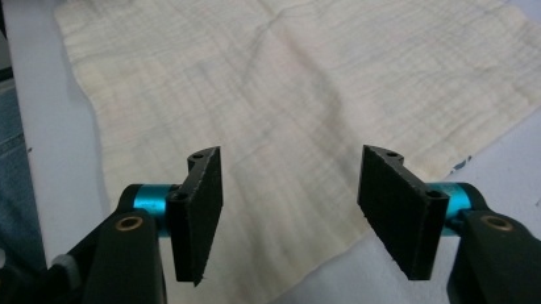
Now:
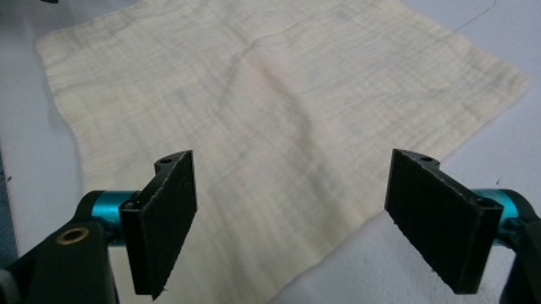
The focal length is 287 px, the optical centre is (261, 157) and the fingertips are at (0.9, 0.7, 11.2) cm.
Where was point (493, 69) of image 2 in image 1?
out of view
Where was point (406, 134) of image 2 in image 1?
[446, 117]
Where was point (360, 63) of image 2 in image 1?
[396, 38]
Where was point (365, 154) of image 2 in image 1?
[399, 137]
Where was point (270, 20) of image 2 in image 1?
out of view
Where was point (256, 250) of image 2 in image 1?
[278, 234]
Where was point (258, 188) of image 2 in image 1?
[283, 169]
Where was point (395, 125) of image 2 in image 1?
[434, 107]
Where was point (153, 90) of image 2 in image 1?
[173, 62]
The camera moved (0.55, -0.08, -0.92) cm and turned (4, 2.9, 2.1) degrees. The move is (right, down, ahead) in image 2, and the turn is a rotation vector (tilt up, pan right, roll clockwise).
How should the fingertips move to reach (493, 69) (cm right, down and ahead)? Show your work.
Match in image 1: out of view, so can't triangulate
Depth by eye ≈ 20.0 cm
Right of the camera = (x - centre x) · depth / focal length = (493 - 261) · 20.0 / 287 = 16.2 cm
Down from the camera = (y - centre y) · depth / focal length = (69 - 157) · 20.0 / 287 = -6.1 cm
From the fingertips = (right, down, depth) - fingertips = (16.2, -6.1, 20.0) - (0.9, 0.7, 11.2) = (15.3, -6.8, 8.8) cm
If I closed now, would that point be between the fingertips? no
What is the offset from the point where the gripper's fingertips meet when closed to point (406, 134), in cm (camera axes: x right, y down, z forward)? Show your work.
Match in image 1: (446, 117)
Lens distortion: small
Corrected for the turn = (446, 117) rotated by (-4, -2.9, -2.1) degrees = (424, 132)
Shift in x = 424 - 406 = 18 px
Pixels from centre = 424 - 261 = 163 px
Depth = (focal length · move right - pixels from centre · move ahead) / shift = (287 · 0.55 - 163 · (-0.92)) / 18 = (157.85 - (-149.96)) / 18 = 307.81 / 18 = 17.1 cm
Right of the camera = (x - centre x) · depth / focal length = (406 - 261) · 17.1 / 287 = 8.6 cm
Down from the camera = (y - centre y) · depth / focal length = (134 - 157) · 17.1 / 287 = -1.4 cm
From the fingertips = (right, down, depth) - fingertips = (8.6, -1.4, 17.1) - (0.9, 0.7, 11.2) = (7.7, -2.1, 5.9) cm
If I closed now, would that point be between the fingertips? no
